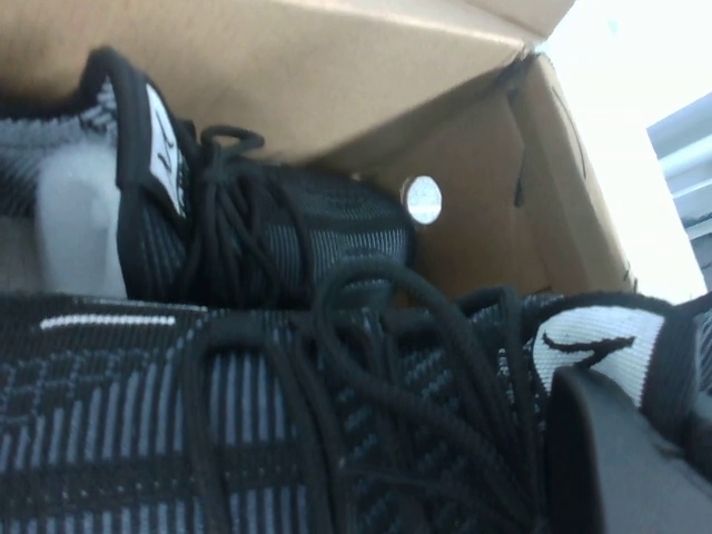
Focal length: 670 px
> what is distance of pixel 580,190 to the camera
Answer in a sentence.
It's 276 millimeters away.
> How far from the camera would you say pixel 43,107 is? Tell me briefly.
Approximately 188 millimeters.
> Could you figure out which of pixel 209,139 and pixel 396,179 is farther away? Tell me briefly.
pixel 396,179
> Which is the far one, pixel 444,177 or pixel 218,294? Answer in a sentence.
It would be pixel 444,177.
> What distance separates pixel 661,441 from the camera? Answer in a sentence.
That's 87 millimeters.
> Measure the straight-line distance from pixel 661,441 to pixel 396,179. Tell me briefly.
About 284 millimeters, straight-line.
